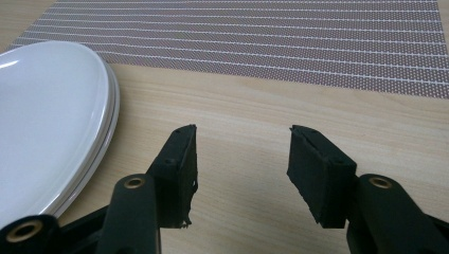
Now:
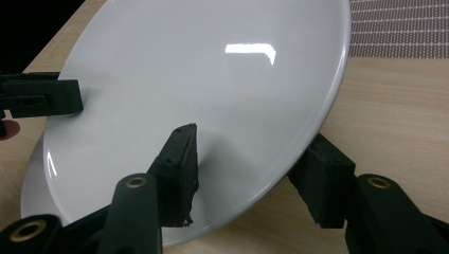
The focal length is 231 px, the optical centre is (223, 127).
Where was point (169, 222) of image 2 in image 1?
on the gripper
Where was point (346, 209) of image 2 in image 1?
on the gripper
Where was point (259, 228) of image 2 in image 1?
hidden
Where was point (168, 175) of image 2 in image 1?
on the gripper
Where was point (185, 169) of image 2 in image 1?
on the gripper
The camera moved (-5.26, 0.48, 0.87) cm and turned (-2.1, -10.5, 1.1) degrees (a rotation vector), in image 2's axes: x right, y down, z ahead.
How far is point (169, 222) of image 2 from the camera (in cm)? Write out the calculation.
In image 1: it moves with the camera, so can't triangulate
Depth ~ 7.6 cm
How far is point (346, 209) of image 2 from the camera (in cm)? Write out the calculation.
In image 1: it moves with the camera, so can't triangulate
Depth ~ 7.1 cm
